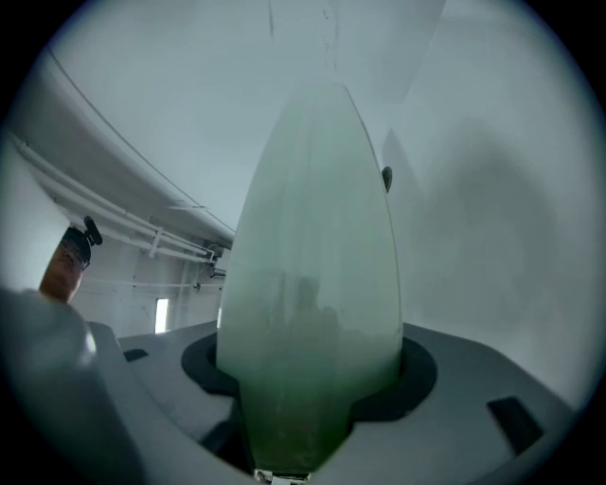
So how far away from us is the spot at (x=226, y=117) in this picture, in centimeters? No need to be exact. 44 centimeters
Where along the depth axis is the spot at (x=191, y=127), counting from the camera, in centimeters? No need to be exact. 47 centimeters
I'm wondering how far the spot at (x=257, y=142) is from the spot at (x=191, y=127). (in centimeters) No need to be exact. 35 centimeters
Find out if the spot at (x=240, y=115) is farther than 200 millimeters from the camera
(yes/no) Yes
